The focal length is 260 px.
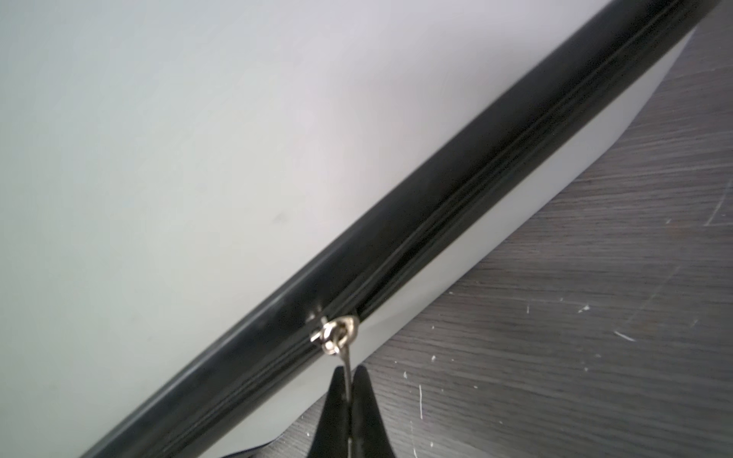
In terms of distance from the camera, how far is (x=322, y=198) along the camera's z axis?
5.8 cm

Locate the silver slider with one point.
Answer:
(335, 330)

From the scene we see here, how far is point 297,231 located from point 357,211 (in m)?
0.015

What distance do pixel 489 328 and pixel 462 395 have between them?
0.040 metres

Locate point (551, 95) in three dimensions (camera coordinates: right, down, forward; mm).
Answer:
(52, -33, 67)

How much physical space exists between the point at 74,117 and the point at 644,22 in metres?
0.129

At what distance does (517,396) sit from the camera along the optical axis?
0.448ft

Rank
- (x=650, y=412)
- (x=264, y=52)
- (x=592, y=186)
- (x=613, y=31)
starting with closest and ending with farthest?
(x=264, y=52) → (x=613, y=31) → (x=650, y=412) → (x=592, y=186)

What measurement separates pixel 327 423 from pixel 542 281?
0.490ft

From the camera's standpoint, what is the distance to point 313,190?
5.7cm

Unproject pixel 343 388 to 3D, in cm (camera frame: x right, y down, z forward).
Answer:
(-0.3, 4.4, 7.6)

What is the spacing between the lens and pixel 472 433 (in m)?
0.139

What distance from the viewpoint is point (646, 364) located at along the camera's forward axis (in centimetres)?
12.0

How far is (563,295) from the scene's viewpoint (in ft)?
0.474

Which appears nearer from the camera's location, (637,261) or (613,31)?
(613,31)

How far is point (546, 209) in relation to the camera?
0.545 ft

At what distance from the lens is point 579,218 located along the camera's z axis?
0.511 ft

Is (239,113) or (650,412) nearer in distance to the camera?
(239,113)
